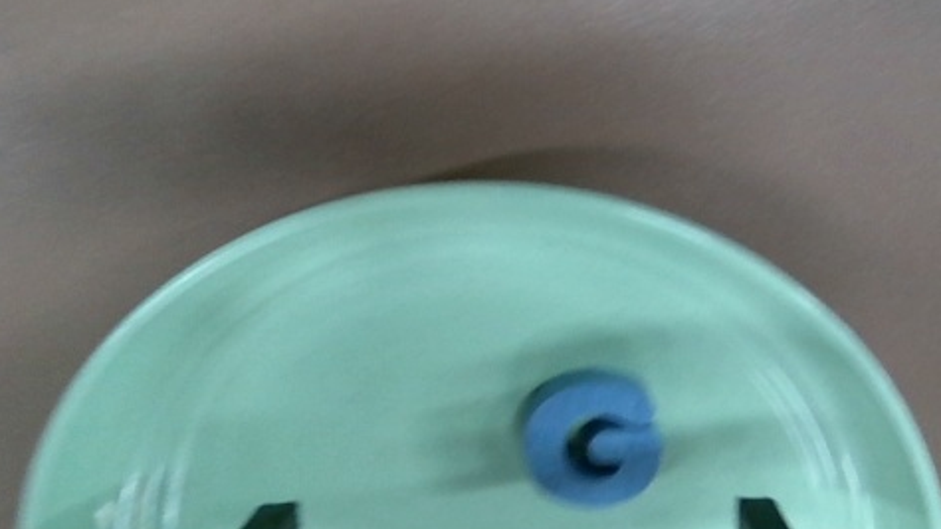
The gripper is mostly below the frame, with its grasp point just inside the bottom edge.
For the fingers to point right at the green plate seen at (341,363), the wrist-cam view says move up.
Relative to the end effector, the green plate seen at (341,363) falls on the left.
